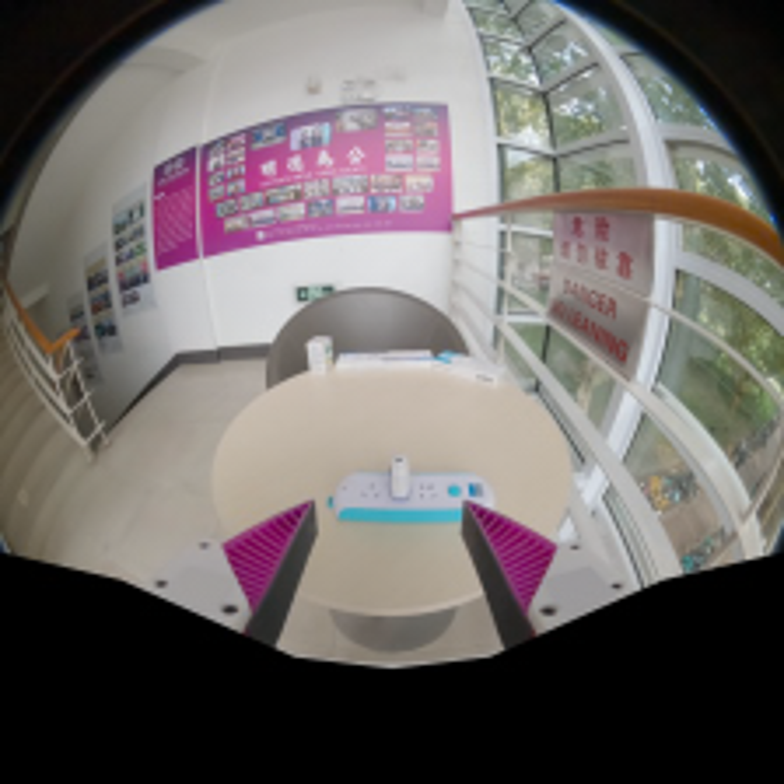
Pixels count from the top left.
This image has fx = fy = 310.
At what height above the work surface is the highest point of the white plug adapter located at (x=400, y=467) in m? 0.077m
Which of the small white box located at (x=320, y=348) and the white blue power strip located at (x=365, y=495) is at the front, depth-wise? the white blue power strip
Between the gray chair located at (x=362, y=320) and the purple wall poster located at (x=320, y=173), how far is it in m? 1.588m
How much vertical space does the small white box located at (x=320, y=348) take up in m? 0.066m
